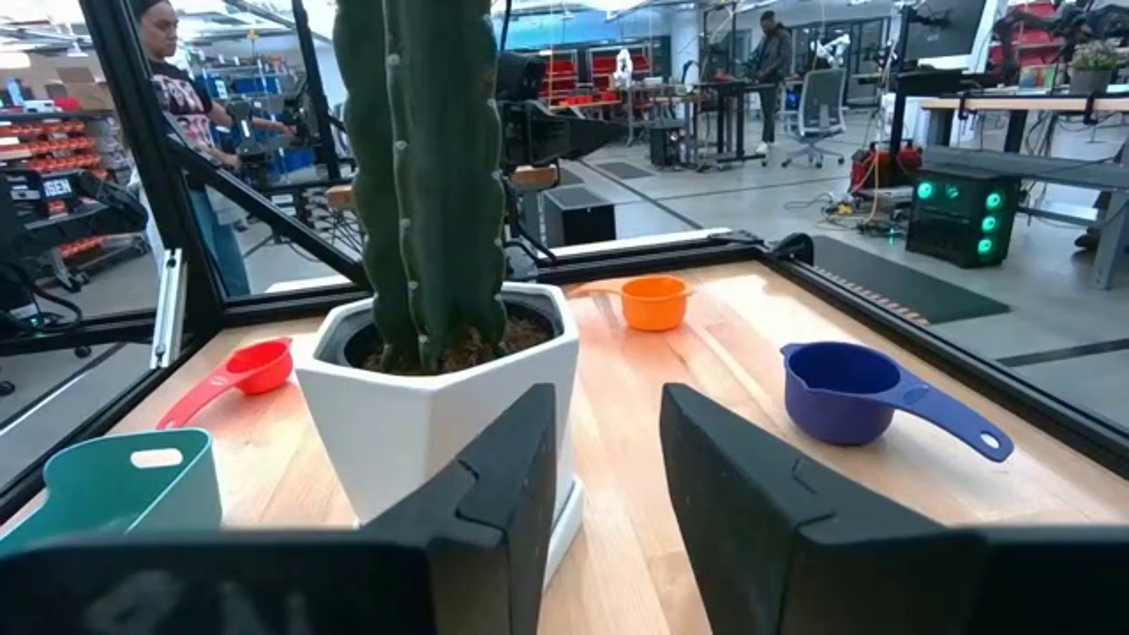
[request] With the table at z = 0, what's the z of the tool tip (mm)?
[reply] 190 millimeters
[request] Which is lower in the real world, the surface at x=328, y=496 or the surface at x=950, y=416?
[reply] the surface at x=328, y=496
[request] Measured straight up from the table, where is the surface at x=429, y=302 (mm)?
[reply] 161 millimeters
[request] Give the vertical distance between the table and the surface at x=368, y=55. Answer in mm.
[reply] 264 millimeters
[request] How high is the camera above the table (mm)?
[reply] 250 millimeters
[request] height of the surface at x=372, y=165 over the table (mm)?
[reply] 221 millimeters
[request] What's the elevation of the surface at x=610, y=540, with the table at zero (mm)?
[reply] 0 millimeters
